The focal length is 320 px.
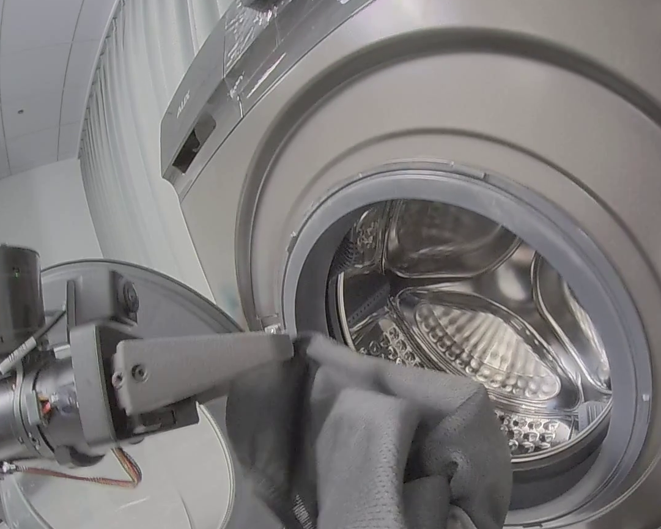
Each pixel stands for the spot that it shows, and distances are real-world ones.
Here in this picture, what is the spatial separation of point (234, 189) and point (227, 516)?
0.374m

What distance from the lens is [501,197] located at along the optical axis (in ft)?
0.487

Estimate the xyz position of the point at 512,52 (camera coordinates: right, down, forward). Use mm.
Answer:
(78, -107, 126)

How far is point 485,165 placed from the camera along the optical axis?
6.15 inches

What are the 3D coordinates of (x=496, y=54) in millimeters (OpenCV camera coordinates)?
(72, -109, 133)

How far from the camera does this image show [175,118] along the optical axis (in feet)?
1.246

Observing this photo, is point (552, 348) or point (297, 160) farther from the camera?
point (552, 348)

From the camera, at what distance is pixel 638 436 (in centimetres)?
10.6

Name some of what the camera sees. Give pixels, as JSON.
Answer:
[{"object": "garment", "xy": [374, 456]}]

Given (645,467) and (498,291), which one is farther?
(498,291)

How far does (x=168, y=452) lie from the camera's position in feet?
1.052

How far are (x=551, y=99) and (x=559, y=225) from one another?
0.062m

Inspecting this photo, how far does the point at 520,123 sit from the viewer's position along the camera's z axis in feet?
0.452

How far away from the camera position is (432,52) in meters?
0.156

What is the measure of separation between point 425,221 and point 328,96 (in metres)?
0.345

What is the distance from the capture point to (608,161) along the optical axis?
109mm

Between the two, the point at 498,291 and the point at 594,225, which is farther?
the point at 498,291

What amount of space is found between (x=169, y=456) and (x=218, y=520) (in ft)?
0.346
